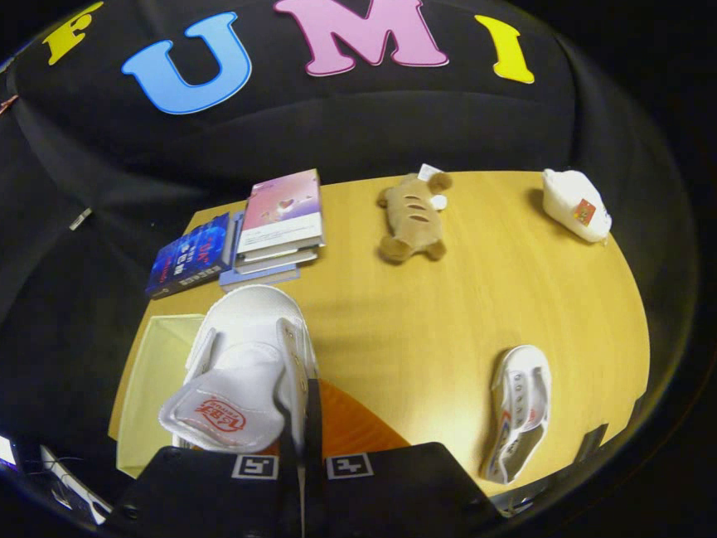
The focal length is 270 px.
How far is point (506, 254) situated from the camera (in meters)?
0.46

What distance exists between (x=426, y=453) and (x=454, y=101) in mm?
737

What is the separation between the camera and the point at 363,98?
1.686 feet

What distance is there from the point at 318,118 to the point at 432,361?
0.62 metres

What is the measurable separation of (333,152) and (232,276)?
43.7 cm

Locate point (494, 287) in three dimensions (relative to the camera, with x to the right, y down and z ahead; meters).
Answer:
(0.234, 0.033, 0.423)

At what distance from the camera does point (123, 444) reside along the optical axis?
157 mm

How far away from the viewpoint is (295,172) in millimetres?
680

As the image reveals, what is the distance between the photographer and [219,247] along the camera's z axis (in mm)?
485

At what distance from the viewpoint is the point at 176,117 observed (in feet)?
1.55

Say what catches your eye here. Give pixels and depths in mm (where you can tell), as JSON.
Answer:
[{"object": "bread-shaped plush", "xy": [415, 215], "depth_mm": 469}, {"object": "pale open storage box", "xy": [155, 381], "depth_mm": 246}, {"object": "white shoe", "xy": [245, 364]}, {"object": "counter", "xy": [428, 315], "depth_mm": 415}]

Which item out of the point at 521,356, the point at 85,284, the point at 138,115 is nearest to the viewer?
the point at 521,356

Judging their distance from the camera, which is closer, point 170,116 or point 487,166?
point 170,116

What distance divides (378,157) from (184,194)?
0.60 metres

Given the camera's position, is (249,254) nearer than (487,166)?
Yes

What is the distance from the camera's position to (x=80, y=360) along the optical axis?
1.503 ft

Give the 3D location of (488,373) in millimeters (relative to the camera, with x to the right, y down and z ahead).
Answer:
(197, 167, 336)

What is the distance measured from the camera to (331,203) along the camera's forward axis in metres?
0.63
